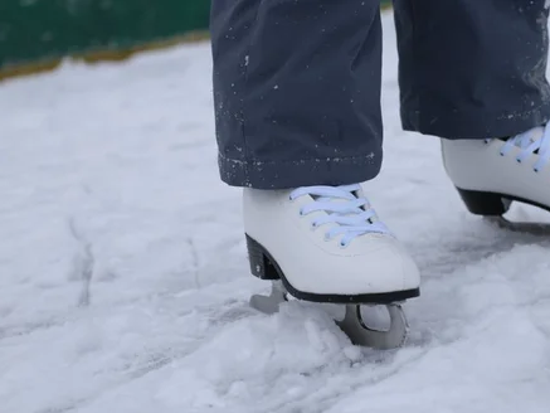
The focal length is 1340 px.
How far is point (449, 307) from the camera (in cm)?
143.9
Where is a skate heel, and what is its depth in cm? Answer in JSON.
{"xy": [483, 203], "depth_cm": 162.7}
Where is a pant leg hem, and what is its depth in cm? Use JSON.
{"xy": [298, 171], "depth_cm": 137.3}
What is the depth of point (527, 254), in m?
1.549
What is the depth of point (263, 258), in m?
1.427
